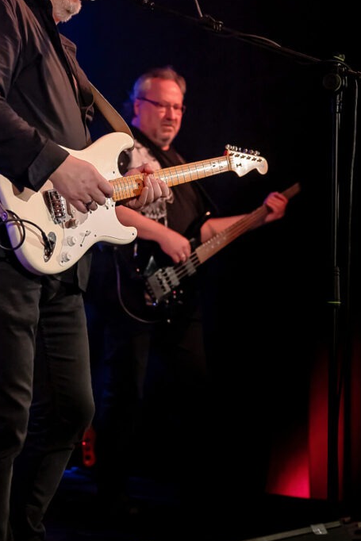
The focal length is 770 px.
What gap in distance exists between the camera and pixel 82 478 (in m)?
4.67

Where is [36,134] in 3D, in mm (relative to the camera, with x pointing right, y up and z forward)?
(-412, 389, 2171)

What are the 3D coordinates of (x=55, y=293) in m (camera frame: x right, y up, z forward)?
(-0.39, -0.07, 2.37)

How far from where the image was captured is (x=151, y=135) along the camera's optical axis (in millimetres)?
4232

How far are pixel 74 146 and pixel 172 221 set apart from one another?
1.70m

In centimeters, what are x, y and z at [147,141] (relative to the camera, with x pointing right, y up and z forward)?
(-18, 70, 417)

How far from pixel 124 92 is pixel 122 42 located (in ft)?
1.09

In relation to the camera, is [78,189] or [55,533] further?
[55,533]

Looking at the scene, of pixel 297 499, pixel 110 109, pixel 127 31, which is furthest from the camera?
pixel 127 31

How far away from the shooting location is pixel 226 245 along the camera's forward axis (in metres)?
4.52

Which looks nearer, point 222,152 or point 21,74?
point 21,74

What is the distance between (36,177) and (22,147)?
0.09 meters

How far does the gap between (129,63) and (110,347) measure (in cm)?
211

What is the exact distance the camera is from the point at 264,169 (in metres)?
3.78

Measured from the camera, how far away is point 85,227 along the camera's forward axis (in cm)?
247

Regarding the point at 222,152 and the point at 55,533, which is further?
the point at 222,152

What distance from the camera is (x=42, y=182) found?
2182 millimetres

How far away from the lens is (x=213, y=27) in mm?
2780

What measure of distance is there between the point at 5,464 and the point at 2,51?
120 cm

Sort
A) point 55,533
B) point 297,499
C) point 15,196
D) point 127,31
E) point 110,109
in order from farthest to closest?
point 127,31 → point 297,499 → point 55,533 → point 110,109 → point 15,196

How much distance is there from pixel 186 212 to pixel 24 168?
214cm

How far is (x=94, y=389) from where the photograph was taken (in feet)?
16.3

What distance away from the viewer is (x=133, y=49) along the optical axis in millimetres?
5085
